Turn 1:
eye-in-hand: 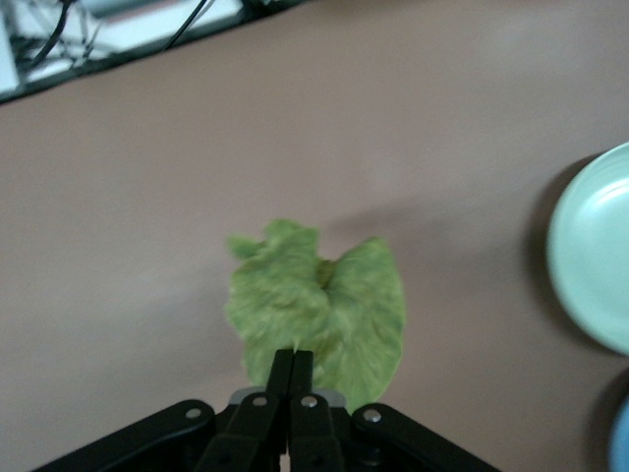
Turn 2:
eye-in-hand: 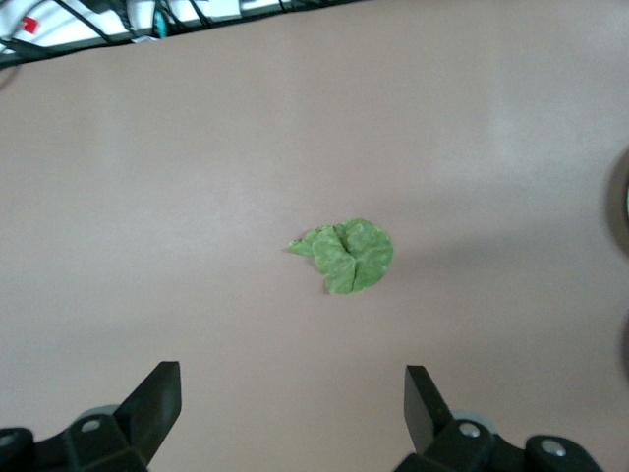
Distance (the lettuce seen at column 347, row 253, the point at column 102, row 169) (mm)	345
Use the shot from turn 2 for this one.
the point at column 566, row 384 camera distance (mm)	520
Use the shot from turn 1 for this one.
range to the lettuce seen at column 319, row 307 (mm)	166
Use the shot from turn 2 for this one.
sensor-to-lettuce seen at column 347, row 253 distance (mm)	507
